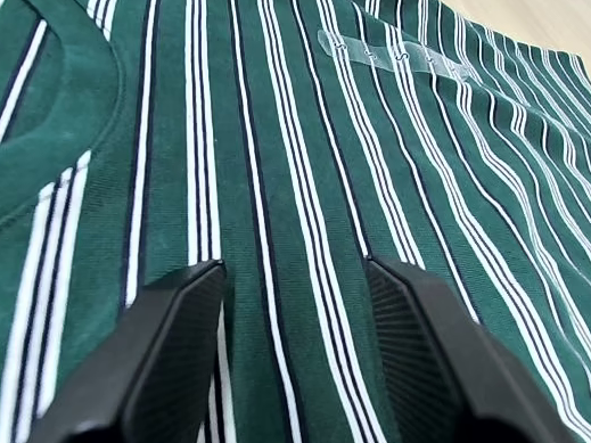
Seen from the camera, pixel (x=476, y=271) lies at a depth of 13.6 cm.
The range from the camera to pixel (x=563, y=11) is 39.1 cm.
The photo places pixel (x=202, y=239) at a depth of 11.3 cm.
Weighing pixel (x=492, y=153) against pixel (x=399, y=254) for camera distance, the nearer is pixel (x=399, y=254).
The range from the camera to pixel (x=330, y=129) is 16.1 cm.
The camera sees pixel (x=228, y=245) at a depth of 11.5 cm.
